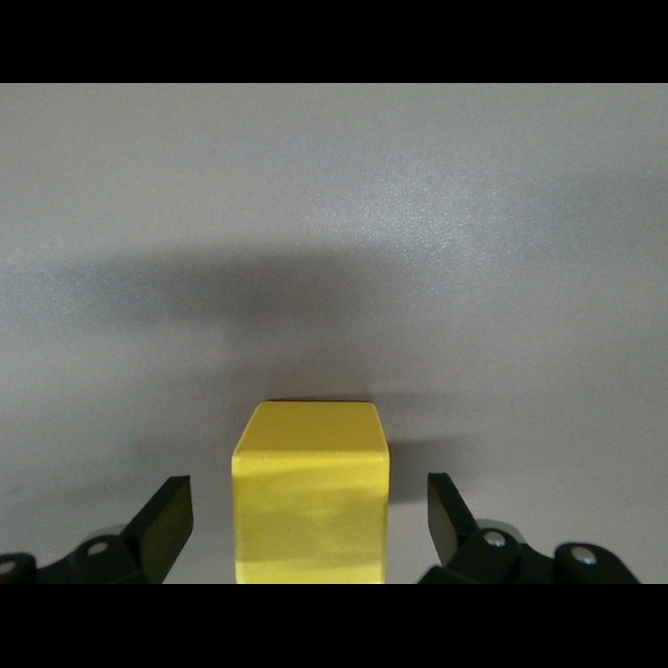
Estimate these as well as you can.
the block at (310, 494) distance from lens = 127 mm
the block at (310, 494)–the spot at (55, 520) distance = 128 mm
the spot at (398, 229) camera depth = 156 mm
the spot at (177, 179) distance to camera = 152 mm
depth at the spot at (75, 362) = 164 mm
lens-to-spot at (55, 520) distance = 175 mm
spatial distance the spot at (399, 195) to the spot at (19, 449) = 189 mm
